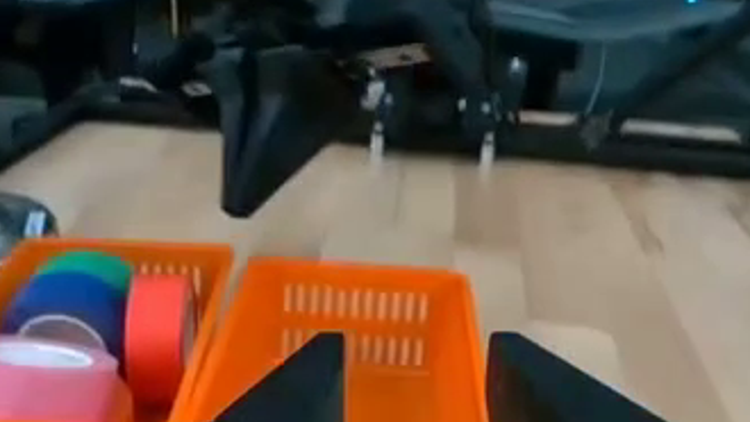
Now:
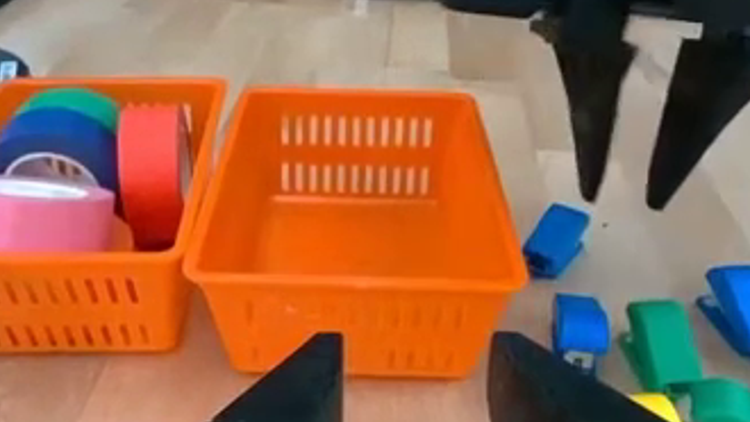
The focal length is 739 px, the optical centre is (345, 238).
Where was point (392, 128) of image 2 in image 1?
[389, 301]
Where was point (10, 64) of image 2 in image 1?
[38, 214]
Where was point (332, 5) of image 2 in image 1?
[348, 161]
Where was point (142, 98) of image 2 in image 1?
[155, 261]
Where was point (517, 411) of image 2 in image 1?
on the gripper
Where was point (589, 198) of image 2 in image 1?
hidden
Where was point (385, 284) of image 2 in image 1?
out of view
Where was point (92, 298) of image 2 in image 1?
out of view
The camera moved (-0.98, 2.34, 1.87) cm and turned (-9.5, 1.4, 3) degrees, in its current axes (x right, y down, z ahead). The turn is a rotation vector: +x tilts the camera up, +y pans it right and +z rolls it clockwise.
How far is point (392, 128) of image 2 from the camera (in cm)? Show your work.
Match in image 1: (389, 301)
Lens distortion: small
Without the rotation = (389, 301) rotated by (9.5, -1.4, -3) degrees = (371, 176)
Parallax in y = 176 − 128 = 48 px
Pixels from centre = 176 − 238 = -62 px
Depth = (focal length × move down − pixels from centre × move ahead) / parallax = (739 × 2.34 − (-62) × 1.87) / 48 = (1729.26 − (-115.94)) / 48 = 1845.2 / 48 = 38.4 cm
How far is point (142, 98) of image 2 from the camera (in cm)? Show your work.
Match in image 1: (155, 261)
Lens distortion: small
Without the rotation = (155, 261) rotated by (9.5, -1.4, -3) degrees = (132, 148)
Parallax in y = 148 − 98 = 50 px
Pixels from centre = 148 − 238 = -90 px
Depth = (focal length × move down − pixels from centre × move ahead) / parallax = (739 × 2.34 − (-90) × 1.87) / 50 = (1729.26 − (-168.3)) / 50 = 1897.56 / 50 = 38.0 cm
